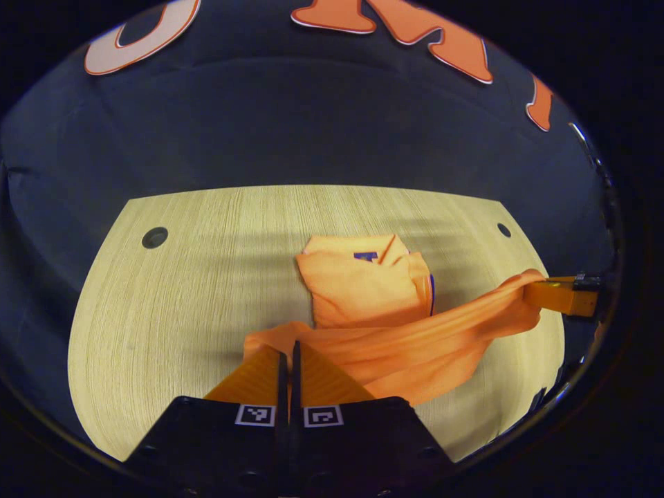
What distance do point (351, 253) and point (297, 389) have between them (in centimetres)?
30.7

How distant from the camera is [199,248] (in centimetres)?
37.4

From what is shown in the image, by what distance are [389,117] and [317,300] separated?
384 mm

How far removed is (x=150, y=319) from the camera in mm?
257

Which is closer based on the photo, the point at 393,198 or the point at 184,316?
the point at 184,316

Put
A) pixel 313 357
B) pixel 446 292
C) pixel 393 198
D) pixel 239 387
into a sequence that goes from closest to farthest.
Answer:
1. pixel 239 387
2. pixel 313 357
3. pixel 446 292
4. pixel 393 198

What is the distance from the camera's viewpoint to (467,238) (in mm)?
471

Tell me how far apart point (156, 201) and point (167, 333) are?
39.6 cm

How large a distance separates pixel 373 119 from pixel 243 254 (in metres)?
0.38

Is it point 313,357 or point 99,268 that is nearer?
point 313,357

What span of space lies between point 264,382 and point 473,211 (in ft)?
2.21

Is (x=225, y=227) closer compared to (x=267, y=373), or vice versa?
(x=267, y=373)

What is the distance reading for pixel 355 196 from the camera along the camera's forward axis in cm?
49.7

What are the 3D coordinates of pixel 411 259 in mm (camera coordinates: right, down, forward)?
(146, 19, 384)

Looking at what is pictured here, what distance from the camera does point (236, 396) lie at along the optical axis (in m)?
0.07

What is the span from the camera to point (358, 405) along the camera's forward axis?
0.07 meters

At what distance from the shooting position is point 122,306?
0.25 meters

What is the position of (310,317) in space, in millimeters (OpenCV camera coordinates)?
(-30, 115, 314)

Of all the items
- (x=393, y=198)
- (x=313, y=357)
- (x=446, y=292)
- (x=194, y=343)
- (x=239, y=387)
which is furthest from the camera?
(x=393, y=198)

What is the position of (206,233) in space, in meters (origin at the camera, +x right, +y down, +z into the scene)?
(-0.253, -0.038, 0.397)

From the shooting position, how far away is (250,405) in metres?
0.06

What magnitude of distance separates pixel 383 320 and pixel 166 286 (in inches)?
14.71

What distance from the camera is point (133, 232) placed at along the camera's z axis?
1.199 ft
